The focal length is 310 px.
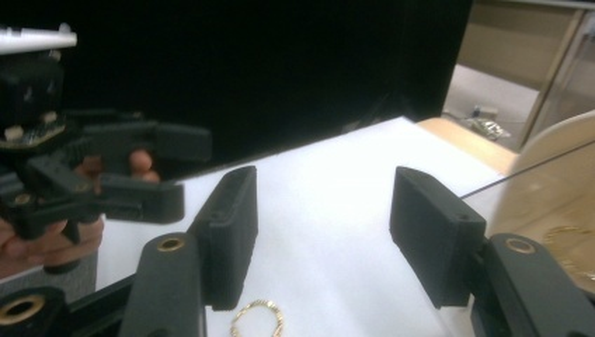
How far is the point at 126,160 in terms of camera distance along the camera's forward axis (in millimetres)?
219

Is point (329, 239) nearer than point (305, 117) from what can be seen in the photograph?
Yes

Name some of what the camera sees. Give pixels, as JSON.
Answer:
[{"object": "gold ring", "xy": [256, 319]}]

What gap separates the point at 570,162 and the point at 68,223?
29.3cm

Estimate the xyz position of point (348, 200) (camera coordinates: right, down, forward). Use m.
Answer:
(0.065, 0.040, 0.386)

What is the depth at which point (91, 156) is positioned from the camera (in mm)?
206

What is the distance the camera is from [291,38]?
3.187 ft

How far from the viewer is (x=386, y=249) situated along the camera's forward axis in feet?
1.057

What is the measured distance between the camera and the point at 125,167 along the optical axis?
22.1cm

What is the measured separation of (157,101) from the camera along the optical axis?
0.864 meters

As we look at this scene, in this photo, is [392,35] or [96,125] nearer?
[96,125]

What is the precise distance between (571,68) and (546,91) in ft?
0.443

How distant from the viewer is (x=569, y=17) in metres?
1.252

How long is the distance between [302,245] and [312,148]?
193mm

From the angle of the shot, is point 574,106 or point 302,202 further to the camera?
point 574,106

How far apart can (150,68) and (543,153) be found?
88.0cm

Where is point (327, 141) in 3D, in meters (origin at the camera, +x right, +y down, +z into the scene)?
(0.050, -0.045, 0.501)

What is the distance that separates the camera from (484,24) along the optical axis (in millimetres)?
1554
